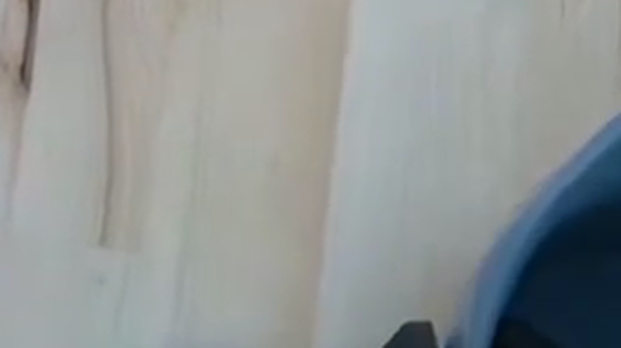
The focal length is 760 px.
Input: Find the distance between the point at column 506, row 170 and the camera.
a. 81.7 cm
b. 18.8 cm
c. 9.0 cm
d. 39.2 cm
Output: b.
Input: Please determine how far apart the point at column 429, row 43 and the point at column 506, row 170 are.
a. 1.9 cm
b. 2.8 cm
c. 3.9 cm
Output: c.
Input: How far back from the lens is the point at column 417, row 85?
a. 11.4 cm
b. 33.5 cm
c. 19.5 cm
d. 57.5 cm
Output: c.
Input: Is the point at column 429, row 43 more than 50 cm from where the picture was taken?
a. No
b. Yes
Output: a.
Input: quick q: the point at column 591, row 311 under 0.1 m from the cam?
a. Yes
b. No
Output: b.
